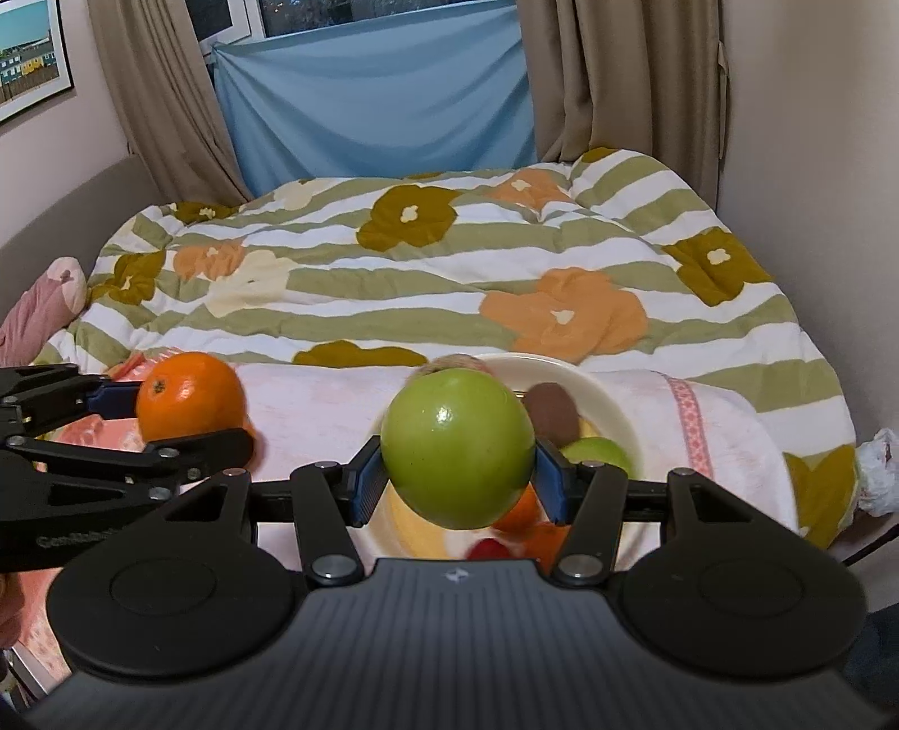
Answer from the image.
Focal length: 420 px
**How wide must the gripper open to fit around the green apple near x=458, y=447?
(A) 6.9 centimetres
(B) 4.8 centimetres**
B

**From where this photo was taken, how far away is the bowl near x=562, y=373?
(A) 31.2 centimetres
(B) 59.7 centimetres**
A

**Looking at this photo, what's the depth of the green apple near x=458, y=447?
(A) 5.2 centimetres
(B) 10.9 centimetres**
B

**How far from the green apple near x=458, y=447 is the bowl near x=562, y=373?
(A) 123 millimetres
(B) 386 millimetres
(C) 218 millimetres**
C

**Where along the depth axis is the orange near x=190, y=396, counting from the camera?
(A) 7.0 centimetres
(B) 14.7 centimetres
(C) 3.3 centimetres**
B

